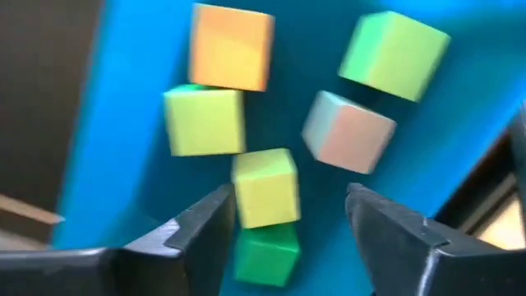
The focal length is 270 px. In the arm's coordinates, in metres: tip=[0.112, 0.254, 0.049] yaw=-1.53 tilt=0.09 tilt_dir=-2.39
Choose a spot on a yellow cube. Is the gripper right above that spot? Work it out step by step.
Yellow cube: pixel (264, 171)
Spot straight below the gripper: (290, 184)
Offset right in the picture ≈ -0.011 m
Offset up in the picture ≈ 0.004 m
Picture right, in the arm's axes = (cos(yaw), sin(yaw)) = (cos(-1.53), sin(-1.53)) = (0.041, -0.999)
Picture up, in the arm's axes = (-sin(yaw), cos(yaw)) = (0.999, 0.041)
Move = offset right * picture right + offset up * picture up = -0.011 * (0.041, -0.999) + 0.004 * (0.999, 0.041) = (0.004, 0.011) m
New position = tip + move = (0.112, 0.254) + (0.004, 0.011) = (0.116, 0.265) m
Distance to move = sqrt(0.004^2 + 0.011^2) = 0.012 m
Lined up (within 0.02 m)? 0.012 < 0.02, so yes
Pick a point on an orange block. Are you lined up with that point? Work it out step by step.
Orange block: pixel (231, 41)
Spot straight below the gripper: (290, 184)
Offset right in the picture ≈ -0.023 m
Offset up in the picture ≈ 0.058 m
Picture right, in the arm's axes = (cos(yaw), sin(yaw)) = (cos(-1.53), sin(-1.53)) = (0.041, -0.999)
Picture up, in the arm's axes = (-sin(yaw), cos(yaw)) = (0.999, 0.041)
Move = offset right * picture right + offset up * picture up = -0.023 * (0.041, -0.999) + 0.058 * (0.999, 0.041) = (0.057, 0.025) m
New position = tip + move = (0.112, 0.254) + (0.057, 0.025) = (0.169, 0.279) m
Distance to move = sqrt(0.057^2 + 0.025^2) = 0.062 m
Lined up (within 0.02 m)? 0.062 >= 0.02, so no
